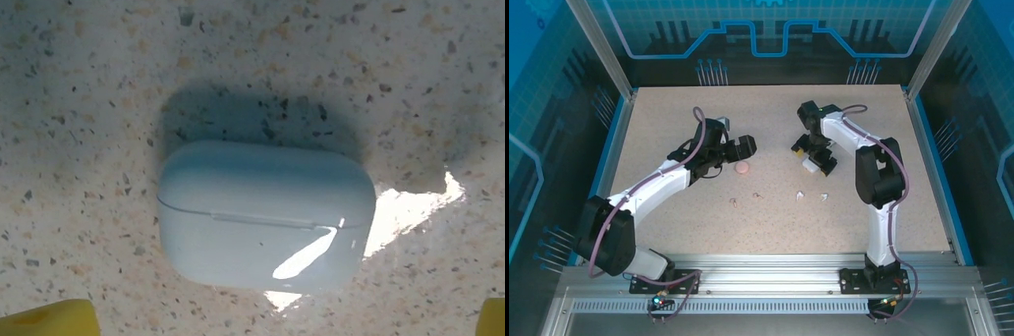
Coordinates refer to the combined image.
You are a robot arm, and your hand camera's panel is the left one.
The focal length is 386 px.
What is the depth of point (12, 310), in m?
0.15
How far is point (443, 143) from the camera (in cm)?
11.0
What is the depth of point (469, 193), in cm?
11.7
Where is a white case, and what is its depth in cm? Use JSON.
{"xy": [264, 216], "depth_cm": 10.1}
